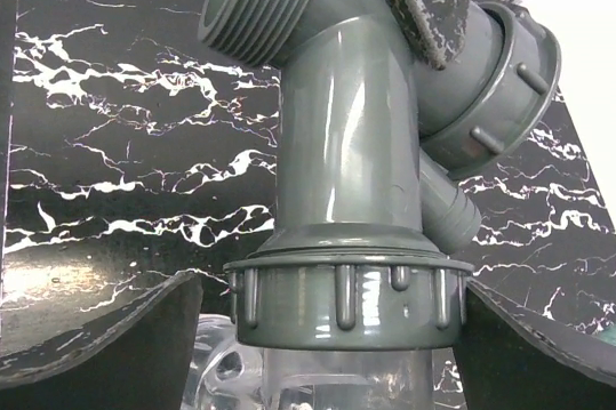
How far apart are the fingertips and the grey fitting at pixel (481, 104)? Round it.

About 3 inches from the grey fitting at pixel (481, 104).

